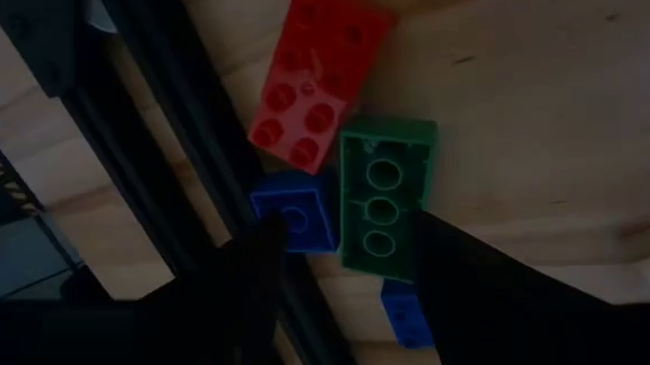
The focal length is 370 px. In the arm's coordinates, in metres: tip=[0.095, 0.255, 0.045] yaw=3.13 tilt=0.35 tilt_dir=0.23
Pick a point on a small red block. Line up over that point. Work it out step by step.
Small red block: pixel (338, 26)
Where the gripper would land: (371, 185)
Error right in the image ≈ -0.014 m
Error up in the image ≈ 0.055 m
Image right, in the arm's axes = (cos(yaw), sin(yaw)) = (cos(3.13), sin(3.13)) = (-1.000, 0.012)
Image up, in the arm's axes = (-sin(yaw), cos(yaw)) = (-0.012, -1.000)
Move = error right × image right + error up × image up = -0.014 × (-1.000, 0.012) + 0.055 × (-0.012, -1.000) = (0.013, -0.055) m
Goal = tip + move = (0.095, 0.255) + (0.013, -0.055) = (0.108, 0.200) m
Distance to move = √(0.013² + (-0.055)²) = 0.057 m
Lined up before the move (within 0.02 m)? 0.057 ≥ 0.02, so no
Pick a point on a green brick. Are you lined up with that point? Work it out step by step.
Green brick: pixel (388, 145)
Where the gripper would land: (371, 185)
Error right in the image ≈ 0.004 m
Error up in the image ≈ 0.015 m
Image right, in the arm's axes = (cos(yaw), sin(yaw)) = (cos(3.13), sin(3.13)) = (-1.000, 0.012)
Image up, in the arm's axes = (-sin(yaw), cos(yaw)) = (-0.012, -1.000)
Move = error right × image right + error up × image up = 0.004 × (-1.000, 0.012) + 0.015 × (-0.012, -1.000) = (-0.004, -0.015) m
Goal = tip + move = (0.095, 0.255) + (-0.004, -0.015) = (0.091, 0.240) m
Distance to move = √((-0.004)² + (-0.015)²) = 0.016 m
Lined up (within 0.02 m)? 0.016 < 0.02, so yes
